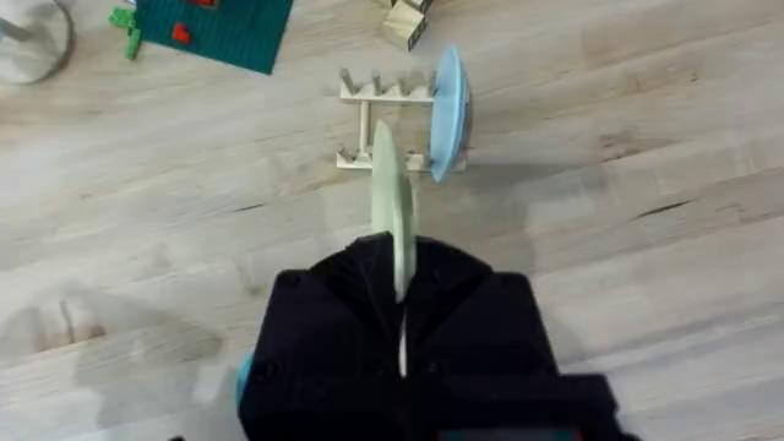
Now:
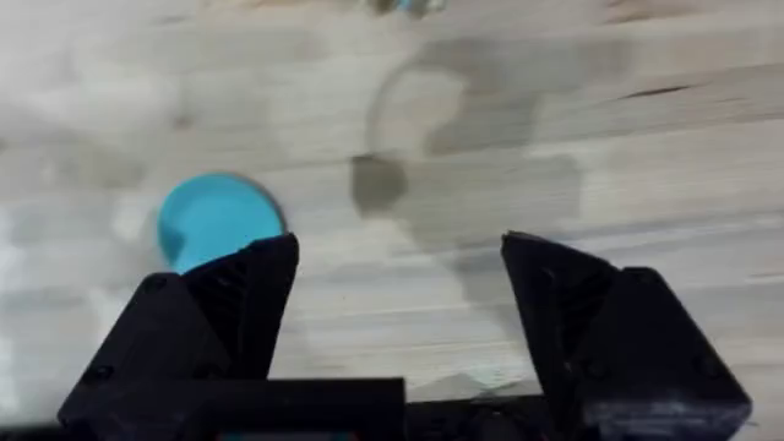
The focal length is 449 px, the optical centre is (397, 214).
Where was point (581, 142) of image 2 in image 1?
[607, 260]
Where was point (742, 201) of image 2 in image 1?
[771, 292]
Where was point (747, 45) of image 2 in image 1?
[727, 161]
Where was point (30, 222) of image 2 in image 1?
[118, 403]
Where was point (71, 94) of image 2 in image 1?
[161, 282]
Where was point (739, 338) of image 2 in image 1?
out of view
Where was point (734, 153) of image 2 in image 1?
[748, 250]
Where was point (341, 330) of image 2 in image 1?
out of view
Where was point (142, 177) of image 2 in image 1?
[221, 346]
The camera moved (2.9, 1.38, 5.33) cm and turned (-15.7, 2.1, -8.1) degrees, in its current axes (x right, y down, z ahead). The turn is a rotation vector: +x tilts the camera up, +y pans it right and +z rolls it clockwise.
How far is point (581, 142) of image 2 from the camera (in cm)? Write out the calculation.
Match in image 1: (607, 260)
Lens distortion: small
With the camera's turn undone = (607, 260) rotated by (15.7, -2.1, 8.1) degrees = (588, 165)
Shift in y = 165 − 142 = 23 px
Pixels from centre = 165 − 214 = -49 px
Depth = (focal length × move down − pixels from centre × move ahead) / shift = (449 × 1.38 − (-49) × 5.33) / 23 = (619.62 − (-261.17)) / 23 = 880.79 / 23 = 38.3 cm
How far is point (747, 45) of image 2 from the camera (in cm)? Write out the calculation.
Match in image 1: (727, 161)
Lens distortion: small
With the camera's turn undone = (727, 161) rotated by (15.7, -2.1, 8.1) degrees = (733, 82)
Shift in y = 82 − 45 = 37 px
Pixels from centre = 82 − 214 = -132 px
Depth = (focal length × move down − pixels from centre × move ahead) / shift = (449 × 1.38 − (-132) × 5.33) / 37 = (619.62 − (-703.56)) / 37 = 1323.18 / 37 = 35.8 cm
